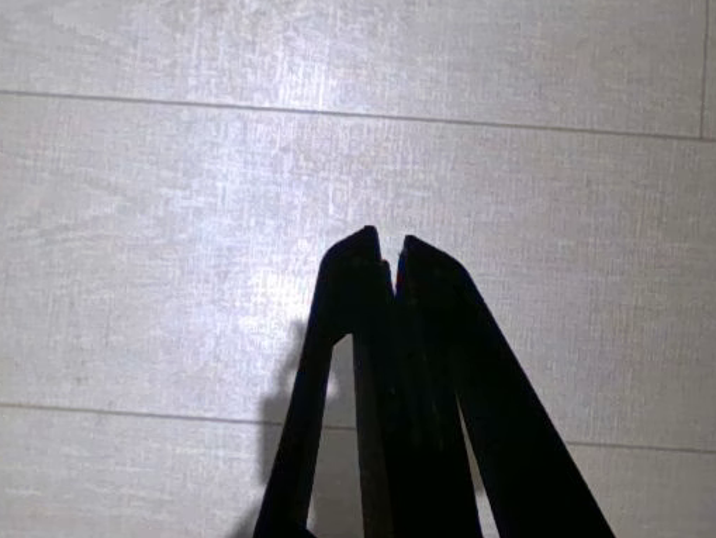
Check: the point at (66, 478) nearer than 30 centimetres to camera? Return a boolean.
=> false
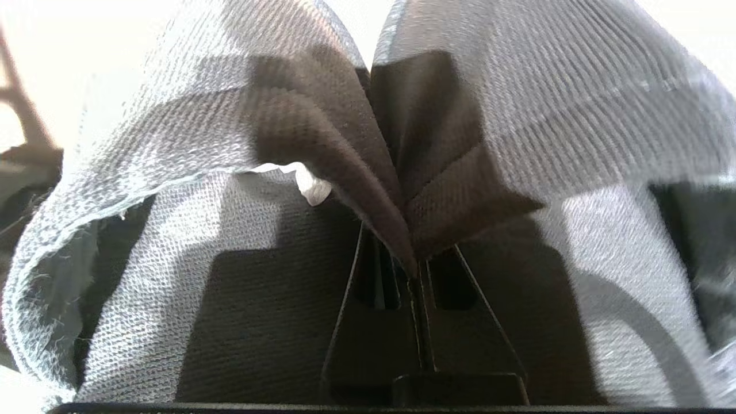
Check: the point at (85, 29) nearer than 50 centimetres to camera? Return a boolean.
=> true
